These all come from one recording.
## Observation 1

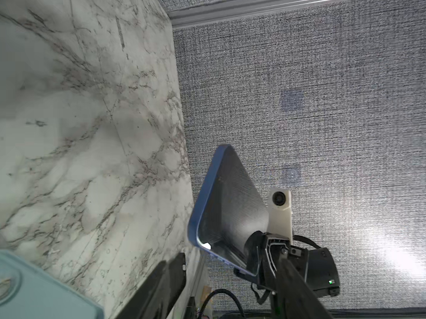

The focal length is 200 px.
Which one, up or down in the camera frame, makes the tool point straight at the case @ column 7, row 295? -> down
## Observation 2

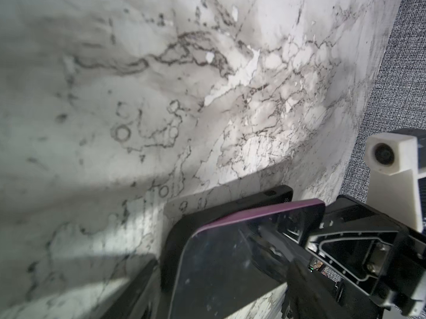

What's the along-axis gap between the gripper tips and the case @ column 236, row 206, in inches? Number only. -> 1.5
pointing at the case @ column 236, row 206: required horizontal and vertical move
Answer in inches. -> 0.4 to the right and 0.2 up
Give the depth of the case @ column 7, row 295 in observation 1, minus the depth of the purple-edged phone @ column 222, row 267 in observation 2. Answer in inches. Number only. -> 1.1
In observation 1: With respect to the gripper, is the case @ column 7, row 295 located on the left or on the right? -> left
